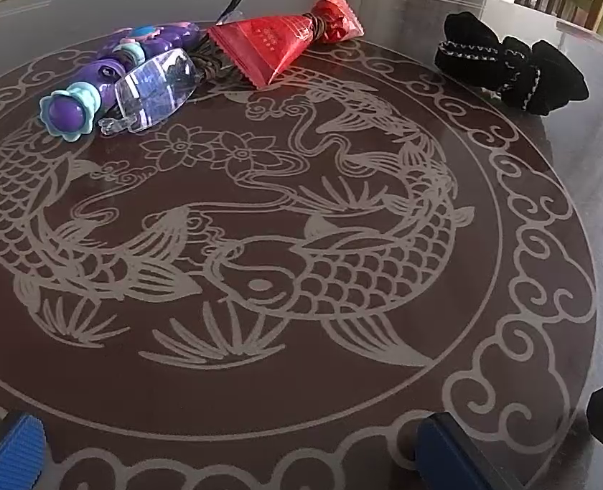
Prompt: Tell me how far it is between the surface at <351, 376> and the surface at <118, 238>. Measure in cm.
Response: 9.3 centimeters

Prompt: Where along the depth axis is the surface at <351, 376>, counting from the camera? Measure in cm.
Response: 12.6 centimeters

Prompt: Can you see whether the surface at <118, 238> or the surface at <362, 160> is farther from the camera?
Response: the surface at <362, 160>

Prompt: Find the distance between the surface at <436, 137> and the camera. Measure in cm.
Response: 21.9 centimeters

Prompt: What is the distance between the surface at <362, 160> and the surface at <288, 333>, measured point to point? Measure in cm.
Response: 9.5 centimeters

